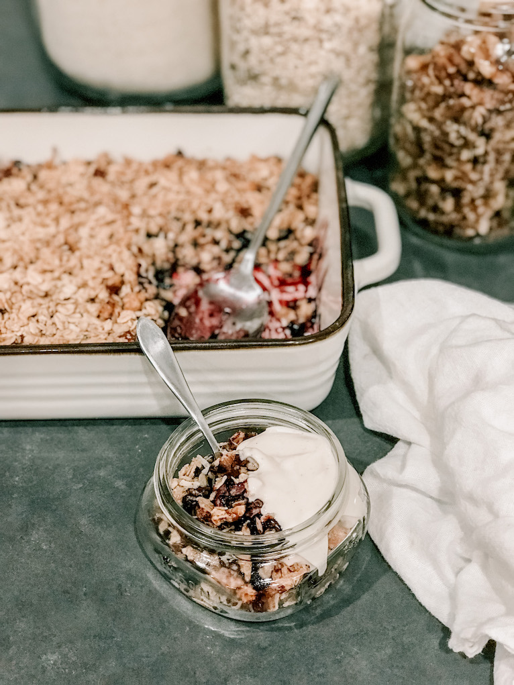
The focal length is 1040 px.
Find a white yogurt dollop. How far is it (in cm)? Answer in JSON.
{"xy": [292, 478], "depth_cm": 43.8}
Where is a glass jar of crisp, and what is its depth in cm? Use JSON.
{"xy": [249, 525], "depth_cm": 42.4}
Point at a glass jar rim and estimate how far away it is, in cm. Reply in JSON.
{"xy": [235, 537], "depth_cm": 41.2}
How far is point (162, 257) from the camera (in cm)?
57.7
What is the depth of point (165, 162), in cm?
62.1
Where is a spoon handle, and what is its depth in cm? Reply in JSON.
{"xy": [291, 167], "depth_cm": 57.7}
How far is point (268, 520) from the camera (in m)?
0.424
